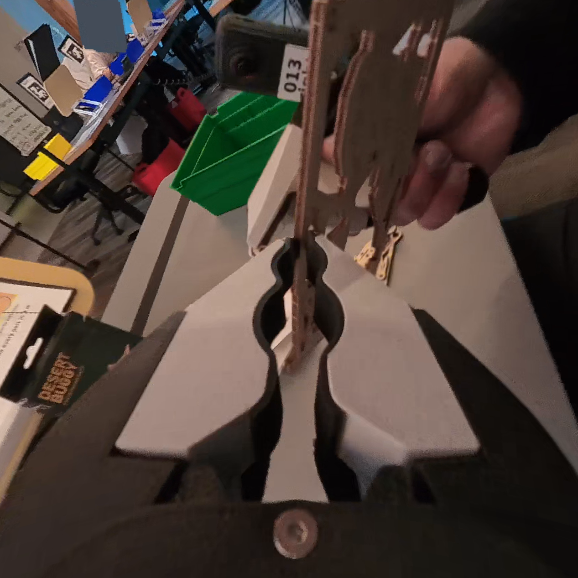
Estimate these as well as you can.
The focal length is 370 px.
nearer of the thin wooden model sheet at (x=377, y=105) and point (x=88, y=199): the thin wooden model sheet at (x=377, y=105)
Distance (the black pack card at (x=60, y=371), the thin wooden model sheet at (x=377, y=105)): 37 cm
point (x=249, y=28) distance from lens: 23 cm
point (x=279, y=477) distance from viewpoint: 35 cm
